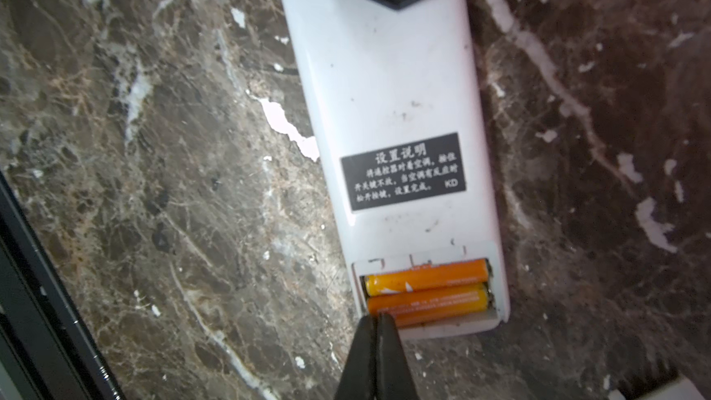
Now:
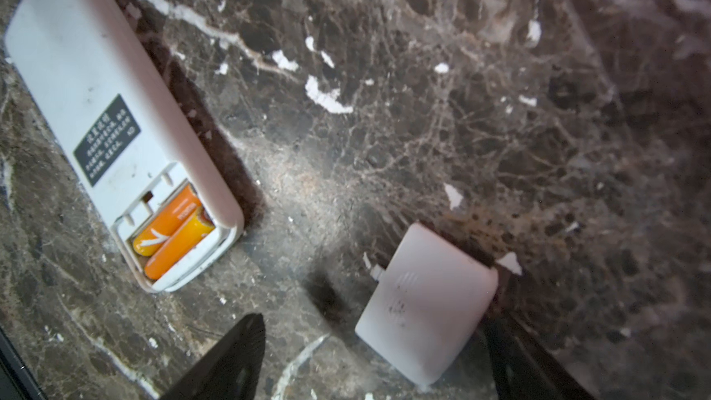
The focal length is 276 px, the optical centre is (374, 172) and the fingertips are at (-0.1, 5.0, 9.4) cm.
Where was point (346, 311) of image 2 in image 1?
out of view
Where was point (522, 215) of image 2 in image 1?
out of view
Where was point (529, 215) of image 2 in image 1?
out of view
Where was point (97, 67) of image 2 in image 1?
[439, 83]
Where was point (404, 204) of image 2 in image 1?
[675, 353]
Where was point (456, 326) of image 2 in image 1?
out of view
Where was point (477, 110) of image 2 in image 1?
out of view
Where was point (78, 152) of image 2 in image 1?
[350, 163]
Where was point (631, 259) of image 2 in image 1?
out of view
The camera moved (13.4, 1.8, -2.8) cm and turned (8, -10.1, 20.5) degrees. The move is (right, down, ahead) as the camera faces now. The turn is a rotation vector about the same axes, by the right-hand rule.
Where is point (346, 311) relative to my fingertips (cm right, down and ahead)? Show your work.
Same point in image 1: out of view, so can't triangulate
Depth: about 11.1 cm
Right of the camera: about -1.1 cm
Down from the camera: about 5.2 cm
From the fingertips = (right, down, depth) - fingertips = (-1.1, 5.2, 11.1) - (-0.1, 5.0, 9.4) = (-1.0, 0.2, 1.7) cm
Between the fingers? maybe
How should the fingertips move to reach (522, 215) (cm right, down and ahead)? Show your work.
Same point in image 1: out of view, so can't triangulate
Depth: about 9.2 cm
Right of the camera = (x - centre x) * depth / focal length = (522 - 374) * 9.2 / 276 = 4.9 cm
Down from the camera = (y - centre y) * depth / focal length = (215 - 172) * 9.2 / 276 = 1.4 cm
From the fingertips = (right, down, depth) - fingertips = (4.9, 1.4, 9.2) - (-0.1, 5.0, 9.4) = (5.0, -3.6, -0.2) cm
Between the fingers? no
